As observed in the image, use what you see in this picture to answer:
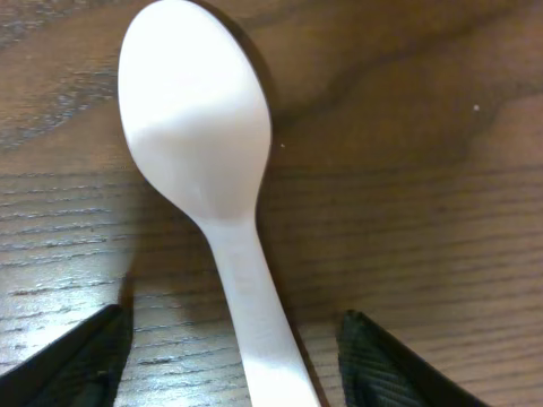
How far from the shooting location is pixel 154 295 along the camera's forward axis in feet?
0.315

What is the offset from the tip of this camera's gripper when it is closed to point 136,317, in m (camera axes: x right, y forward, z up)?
(-0.026, 0.002, 0.004)

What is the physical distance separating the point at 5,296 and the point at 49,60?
62mm

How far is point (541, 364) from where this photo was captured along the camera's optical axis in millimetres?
116

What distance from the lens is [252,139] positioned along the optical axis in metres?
0.086

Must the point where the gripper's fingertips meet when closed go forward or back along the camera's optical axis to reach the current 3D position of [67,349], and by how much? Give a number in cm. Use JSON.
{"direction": "back", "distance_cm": 2.5}

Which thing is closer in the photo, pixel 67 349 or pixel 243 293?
pixel 67 349

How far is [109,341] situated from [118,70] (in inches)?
2.53

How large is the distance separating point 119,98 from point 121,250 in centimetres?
3.9

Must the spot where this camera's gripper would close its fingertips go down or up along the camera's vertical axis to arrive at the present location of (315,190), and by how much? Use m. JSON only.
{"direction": "up", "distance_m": 0.038}

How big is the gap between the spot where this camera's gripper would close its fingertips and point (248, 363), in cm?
1.1

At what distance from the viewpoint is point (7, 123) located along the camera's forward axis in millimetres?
84

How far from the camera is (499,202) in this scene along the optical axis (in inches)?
4.22

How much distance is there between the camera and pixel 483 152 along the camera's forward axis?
105mm

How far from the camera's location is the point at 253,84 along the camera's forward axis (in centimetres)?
8.5

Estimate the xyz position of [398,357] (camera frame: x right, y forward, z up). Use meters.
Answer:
(0.024, 0.073, -0.029)

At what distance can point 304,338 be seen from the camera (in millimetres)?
104

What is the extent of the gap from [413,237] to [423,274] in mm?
11

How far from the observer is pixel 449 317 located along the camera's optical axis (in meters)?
0.110

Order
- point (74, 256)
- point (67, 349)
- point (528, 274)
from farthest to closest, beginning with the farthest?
point (528, 274) > point (74, 256) > point (67, 349)

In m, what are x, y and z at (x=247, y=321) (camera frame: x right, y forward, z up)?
(-0.007, 0.096, -0.031)

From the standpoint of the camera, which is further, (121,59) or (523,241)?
(523,241)

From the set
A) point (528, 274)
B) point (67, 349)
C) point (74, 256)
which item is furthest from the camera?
point (528, 274)

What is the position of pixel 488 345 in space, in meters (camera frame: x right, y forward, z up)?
(0.062, 0.113, -0.041)

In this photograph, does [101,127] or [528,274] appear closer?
[101,127]

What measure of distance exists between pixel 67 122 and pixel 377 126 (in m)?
0.079

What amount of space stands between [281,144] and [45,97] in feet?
0.198
